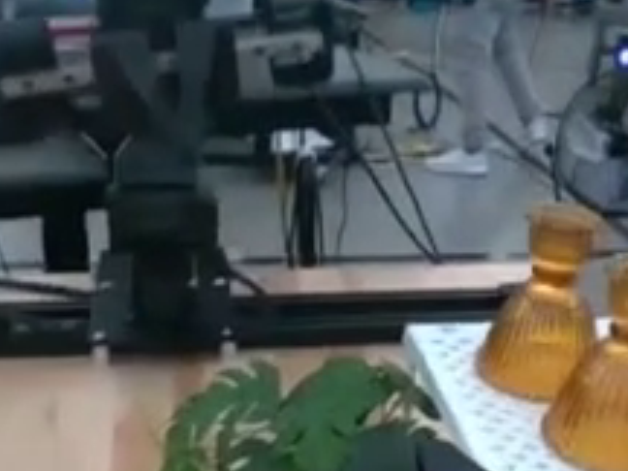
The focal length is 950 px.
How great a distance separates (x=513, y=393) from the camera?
487mm

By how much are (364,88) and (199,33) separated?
2.337ft

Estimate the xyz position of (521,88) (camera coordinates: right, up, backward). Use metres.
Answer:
(0.926, 0.645, -4.275)

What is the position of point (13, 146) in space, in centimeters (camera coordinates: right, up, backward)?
(-35.3, 10.3, -113.3)

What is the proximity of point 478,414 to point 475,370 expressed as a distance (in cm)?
4.6

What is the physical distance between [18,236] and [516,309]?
2.555ft

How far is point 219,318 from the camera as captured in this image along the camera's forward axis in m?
0.820

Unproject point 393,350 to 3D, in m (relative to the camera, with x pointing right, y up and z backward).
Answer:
(0.071, -0.101, -0.829)

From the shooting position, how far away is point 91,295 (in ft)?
2.871

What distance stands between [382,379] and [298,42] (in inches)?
7.57

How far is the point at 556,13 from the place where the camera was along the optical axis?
15.791ft

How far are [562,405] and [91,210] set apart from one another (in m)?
0.760

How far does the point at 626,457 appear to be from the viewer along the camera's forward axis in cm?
42.0

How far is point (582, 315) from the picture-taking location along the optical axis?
0.488m

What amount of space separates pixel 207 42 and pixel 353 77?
0.724m

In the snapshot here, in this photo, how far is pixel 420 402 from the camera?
508mm

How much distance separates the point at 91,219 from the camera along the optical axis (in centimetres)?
110.0

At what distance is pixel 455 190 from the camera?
3967 millimetres

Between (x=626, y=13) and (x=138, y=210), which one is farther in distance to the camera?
(x=626, y=13)
